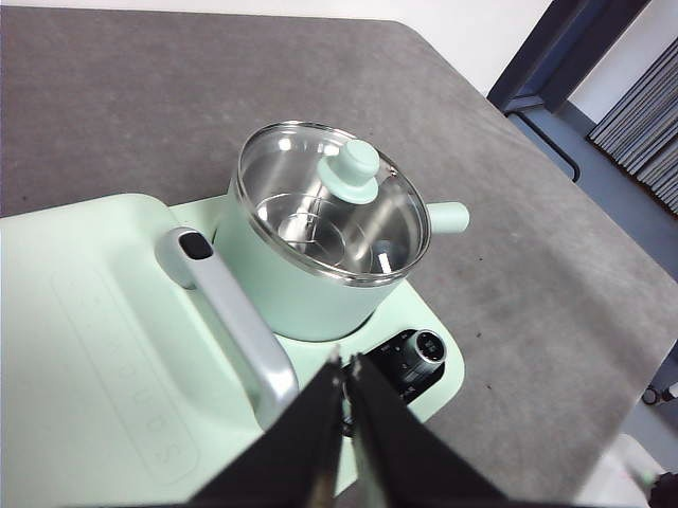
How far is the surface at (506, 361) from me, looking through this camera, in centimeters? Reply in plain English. The camera is separated from the surface at (506, 361) by 53.7 cm.
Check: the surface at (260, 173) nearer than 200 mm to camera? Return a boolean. false
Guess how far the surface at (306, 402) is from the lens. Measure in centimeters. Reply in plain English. Looking through the camera, the surface at (306, 402) is about 9.5 cm away.
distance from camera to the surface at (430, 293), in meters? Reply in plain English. From the lens, the surface at (430, 293) is about 0.555 m away.
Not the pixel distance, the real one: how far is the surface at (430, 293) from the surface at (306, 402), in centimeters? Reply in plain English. The real-world distance between the surface at (430, 293) and the surface at (306, 402) is approximately 47.2 cm.
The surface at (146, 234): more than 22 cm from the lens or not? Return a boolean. true
